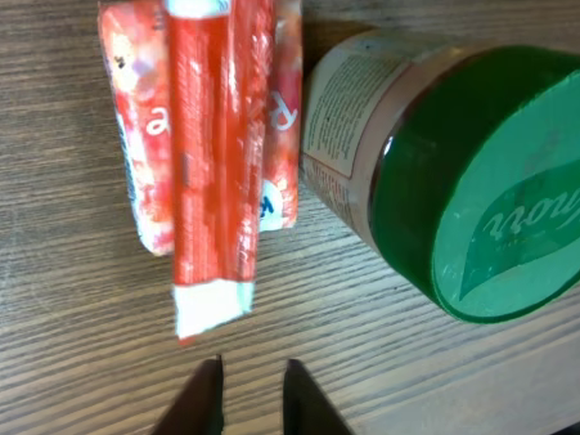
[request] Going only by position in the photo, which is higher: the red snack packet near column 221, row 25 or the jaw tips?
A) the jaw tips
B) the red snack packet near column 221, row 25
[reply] B
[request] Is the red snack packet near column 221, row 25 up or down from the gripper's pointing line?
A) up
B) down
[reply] A
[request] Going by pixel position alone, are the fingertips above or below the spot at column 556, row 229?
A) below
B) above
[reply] A
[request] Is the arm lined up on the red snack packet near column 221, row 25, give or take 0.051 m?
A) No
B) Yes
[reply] A
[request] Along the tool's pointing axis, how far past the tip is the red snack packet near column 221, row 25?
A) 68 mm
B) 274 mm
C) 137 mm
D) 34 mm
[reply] D
